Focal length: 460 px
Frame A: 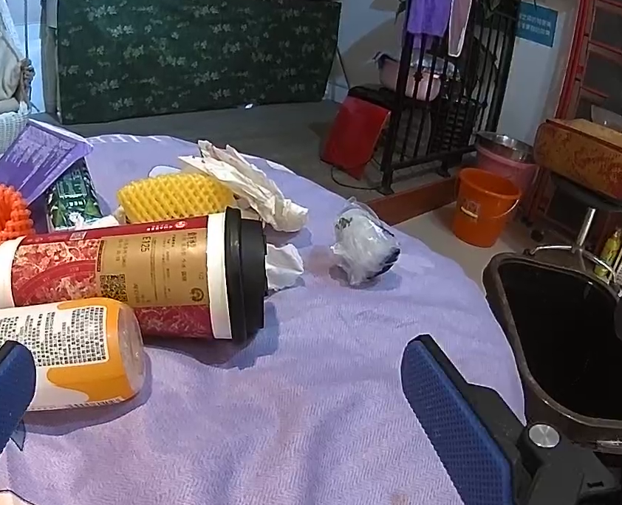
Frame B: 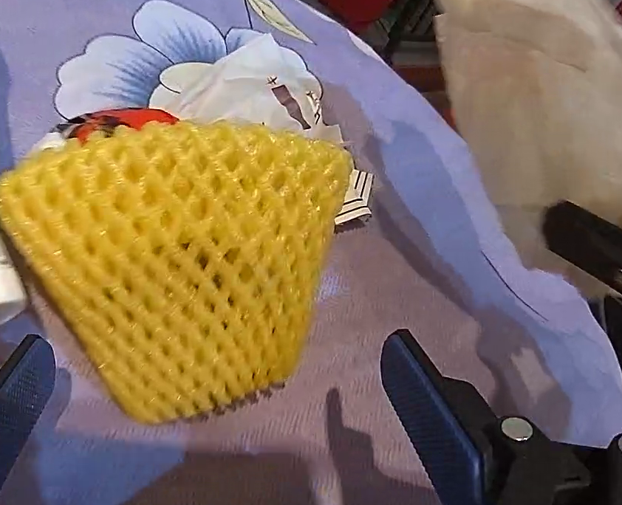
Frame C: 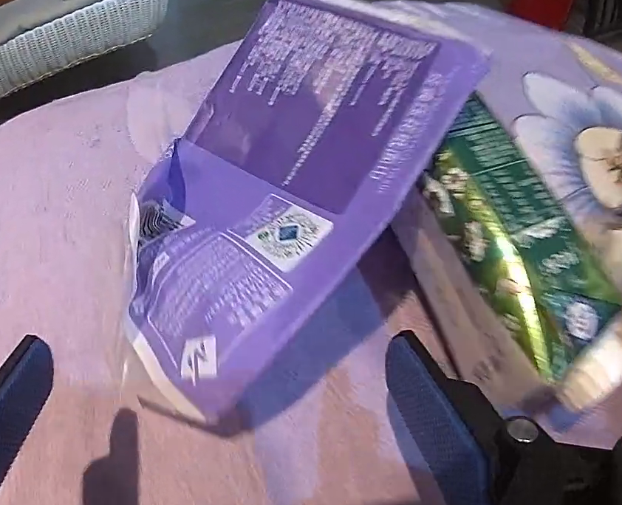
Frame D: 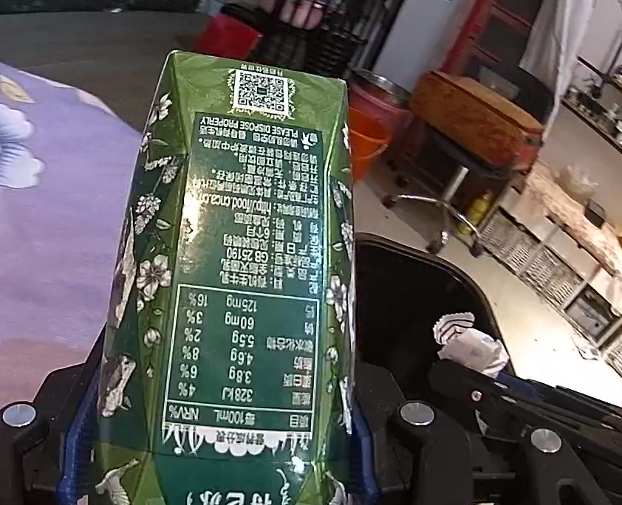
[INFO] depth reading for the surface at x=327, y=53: 81.5in.
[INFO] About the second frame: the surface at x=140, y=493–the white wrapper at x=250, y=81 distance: 5.5in.
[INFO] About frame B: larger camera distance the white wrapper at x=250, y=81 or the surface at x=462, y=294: The surface at x=462, y=294.
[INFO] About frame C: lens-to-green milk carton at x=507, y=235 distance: 5.3in.
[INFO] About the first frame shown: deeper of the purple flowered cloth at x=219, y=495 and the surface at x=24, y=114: The surface at x=24, y=114.
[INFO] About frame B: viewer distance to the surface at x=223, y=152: 4.5in.
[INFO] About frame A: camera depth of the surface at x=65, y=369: 7.3in.
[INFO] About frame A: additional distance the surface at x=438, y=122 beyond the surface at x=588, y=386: 64.5in.
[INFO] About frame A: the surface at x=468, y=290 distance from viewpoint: 15.6in.
